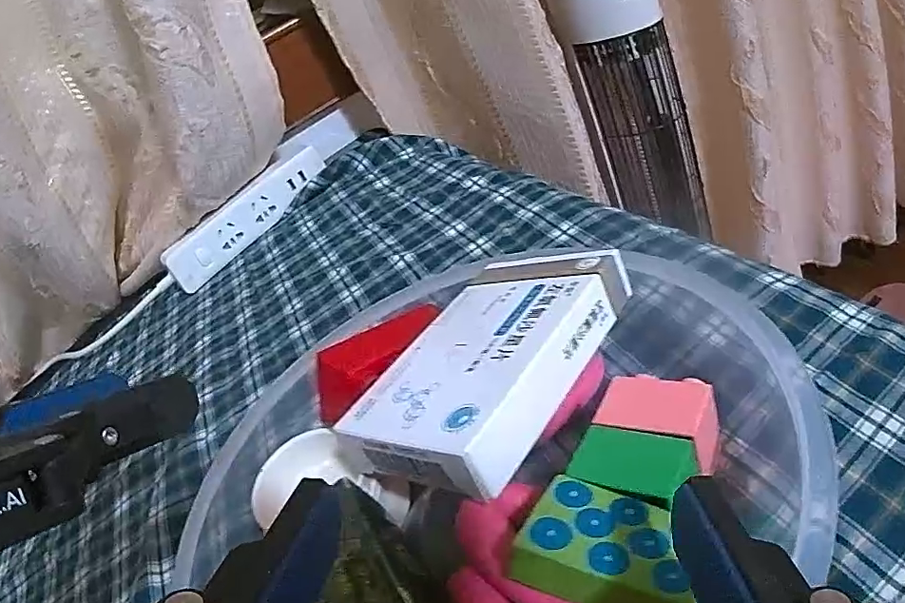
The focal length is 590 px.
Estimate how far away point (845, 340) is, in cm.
18.7
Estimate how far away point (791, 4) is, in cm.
77.6
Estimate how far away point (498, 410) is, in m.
0.158
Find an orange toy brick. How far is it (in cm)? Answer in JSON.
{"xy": [641, 402], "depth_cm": 16.7}
